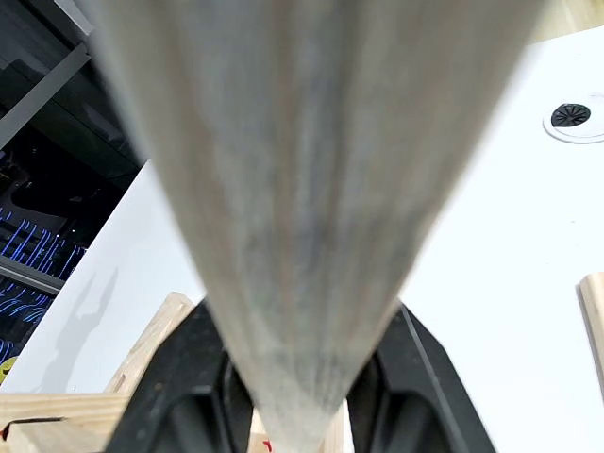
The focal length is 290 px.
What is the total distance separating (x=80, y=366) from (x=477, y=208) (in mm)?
496

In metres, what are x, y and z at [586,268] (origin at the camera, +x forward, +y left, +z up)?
(0.182, -0.183, -0.016)

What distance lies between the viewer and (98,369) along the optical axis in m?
0.36

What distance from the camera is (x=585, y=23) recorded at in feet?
0.95

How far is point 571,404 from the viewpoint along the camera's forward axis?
0.15 meters

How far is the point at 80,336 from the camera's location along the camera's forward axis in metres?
0.41

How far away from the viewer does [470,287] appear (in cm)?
20.8

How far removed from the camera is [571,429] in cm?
14.8

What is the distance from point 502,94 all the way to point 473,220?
0.21 m

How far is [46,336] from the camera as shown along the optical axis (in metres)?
0.46

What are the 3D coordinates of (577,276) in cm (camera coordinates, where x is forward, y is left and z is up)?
(18.2, -17.7, -2.1)

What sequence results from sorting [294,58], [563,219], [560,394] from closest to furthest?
[294,58] < [560,394] < [563,219]

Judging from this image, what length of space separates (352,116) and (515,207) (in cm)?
24.0

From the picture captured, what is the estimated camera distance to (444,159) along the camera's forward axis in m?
0.05

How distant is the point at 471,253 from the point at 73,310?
0.56 metres

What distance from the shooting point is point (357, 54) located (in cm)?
3.9

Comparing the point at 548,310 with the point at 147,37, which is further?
the point at 548,310

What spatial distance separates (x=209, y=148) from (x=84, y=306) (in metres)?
0.54

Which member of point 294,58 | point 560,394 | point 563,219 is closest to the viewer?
point 294,58

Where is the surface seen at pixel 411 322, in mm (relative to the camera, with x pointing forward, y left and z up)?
(68, -26, -19)

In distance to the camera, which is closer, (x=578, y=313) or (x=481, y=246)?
(x=578, y=313)

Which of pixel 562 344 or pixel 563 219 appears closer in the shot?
pixel 562 344
